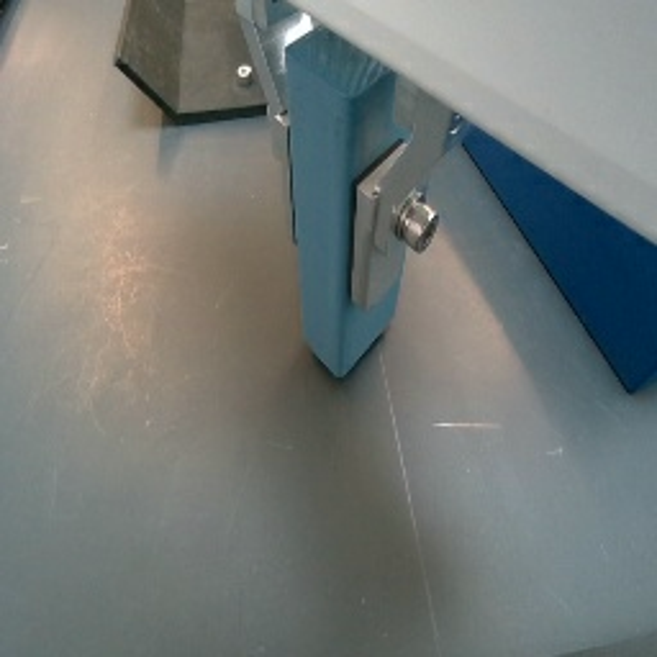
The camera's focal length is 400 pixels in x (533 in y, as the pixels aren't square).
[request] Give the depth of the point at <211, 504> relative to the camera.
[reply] The camera is 15.9 centimetres from the point at <211, 504>.
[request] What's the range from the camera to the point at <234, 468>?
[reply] 16.6 centimetres.
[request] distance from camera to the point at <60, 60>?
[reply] Looks like 30.0 centimetres.
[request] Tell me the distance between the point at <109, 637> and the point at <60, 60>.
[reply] Around 31.0 centimetres, point to point.
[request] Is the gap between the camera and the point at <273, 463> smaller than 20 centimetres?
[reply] Yep
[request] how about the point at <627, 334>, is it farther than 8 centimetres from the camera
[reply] Yep
